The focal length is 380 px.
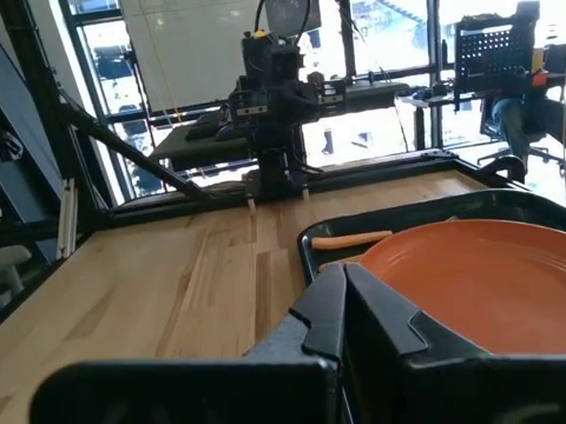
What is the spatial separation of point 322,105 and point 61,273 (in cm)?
47.2

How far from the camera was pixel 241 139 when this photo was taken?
1087 mm

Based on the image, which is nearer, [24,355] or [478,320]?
[478,320]

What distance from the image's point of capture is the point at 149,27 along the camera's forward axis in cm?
281.7

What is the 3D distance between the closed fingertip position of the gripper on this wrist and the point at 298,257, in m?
0.416

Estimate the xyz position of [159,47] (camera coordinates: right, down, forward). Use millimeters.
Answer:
(-896, -1204, 2871)

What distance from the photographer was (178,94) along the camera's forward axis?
2.985 metres

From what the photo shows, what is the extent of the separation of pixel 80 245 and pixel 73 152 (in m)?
0.166

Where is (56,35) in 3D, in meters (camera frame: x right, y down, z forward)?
(-1.645, -1.282, 2.894)

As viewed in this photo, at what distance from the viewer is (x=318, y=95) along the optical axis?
1.930 feet

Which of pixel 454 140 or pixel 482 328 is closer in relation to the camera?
pixel 482 328

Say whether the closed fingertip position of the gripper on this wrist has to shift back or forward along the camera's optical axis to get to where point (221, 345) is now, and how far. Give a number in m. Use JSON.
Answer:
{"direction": "forward", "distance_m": 0.269}

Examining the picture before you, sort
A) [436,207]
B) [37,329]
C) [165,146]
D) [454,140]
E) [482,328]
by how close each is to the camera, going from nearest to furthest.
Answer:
[482,328] → [37,329] → [436,207] → [165,146] → [454,140]

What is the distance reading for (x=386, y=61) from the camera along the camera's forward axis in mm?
3541

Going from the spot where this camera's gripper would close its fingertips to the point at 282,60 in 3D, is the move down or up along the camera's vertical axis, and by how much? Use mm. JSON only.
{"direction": "up", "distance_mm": 242}

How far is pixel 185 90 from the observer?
2.962 metres

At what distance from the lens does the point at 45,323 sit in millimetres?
475

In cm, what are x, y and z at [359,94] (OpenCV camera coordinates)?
(22.6, -34.7, 112.3)

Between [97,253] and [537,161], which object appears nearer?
[97,253]

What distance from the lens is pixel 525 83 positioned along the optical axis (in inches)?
87.78

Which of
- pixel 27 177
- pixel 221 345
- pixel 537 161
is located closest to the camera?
pixel 221 345

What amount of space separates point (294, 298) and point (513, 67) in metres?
2.442

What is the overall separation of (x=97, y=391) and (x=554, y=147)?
143.57 inches

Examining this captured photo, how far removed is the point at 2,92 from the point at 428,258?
2.694m

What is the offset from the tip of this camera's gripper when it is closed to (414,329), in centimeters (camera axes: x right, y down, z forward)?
(0.5, 0.1, -4.3)

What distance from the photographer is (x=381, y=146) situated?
345.6 centimetres

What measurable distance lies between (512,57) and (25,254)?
2.548 m
